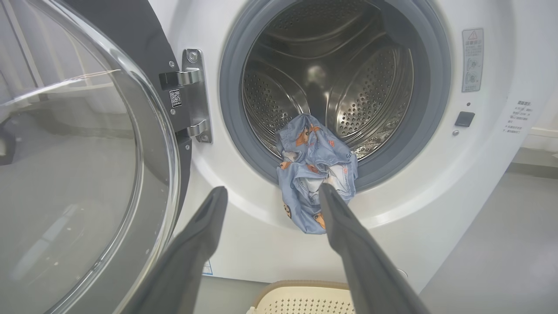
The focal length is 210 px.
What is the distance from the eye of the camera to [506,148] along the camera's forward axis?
0.932ft

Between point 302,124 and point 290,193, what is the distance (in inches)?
7.02

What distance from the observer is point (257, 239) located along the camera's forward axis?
1.431 ft

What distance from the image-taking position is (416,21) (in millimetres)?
243

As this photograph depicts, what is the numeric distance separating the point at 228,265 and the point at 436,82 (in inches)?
20.89

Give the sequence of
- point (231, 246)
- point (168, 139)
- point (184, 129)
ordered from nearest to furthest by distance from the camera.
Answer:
point (168, 139) < point (184, 129) < point (231, 246)

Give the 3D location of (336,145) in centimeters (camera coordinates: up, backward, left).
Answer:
(4.1, -41.6, -11.4)

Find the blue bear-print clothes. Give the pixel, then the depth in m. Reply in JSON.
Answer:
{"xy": [311, 179], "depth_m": 0.355}

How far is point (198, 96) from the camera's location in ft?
1.069

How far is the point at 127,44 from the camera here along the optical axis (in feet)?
0.672

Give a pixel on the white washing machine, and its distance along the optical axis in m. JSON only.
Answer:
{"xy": [435, 209], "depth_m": 0.351}

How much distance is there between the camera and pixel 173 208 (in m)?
0.212

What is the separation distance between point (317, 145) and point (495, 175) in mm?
276

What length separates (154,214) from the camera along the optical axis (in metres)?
0.228

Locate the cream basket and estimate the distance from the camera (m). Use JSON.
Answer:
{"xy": [301, 298], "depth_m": 0.425}

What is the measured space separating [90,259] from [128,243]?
51 mm

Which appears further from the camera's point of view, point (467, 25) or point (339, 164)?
point (339, 164)

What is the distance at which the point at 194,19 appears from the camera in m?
0.285

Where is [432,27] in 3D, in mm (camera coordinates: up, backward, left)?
(167, -246, -185)
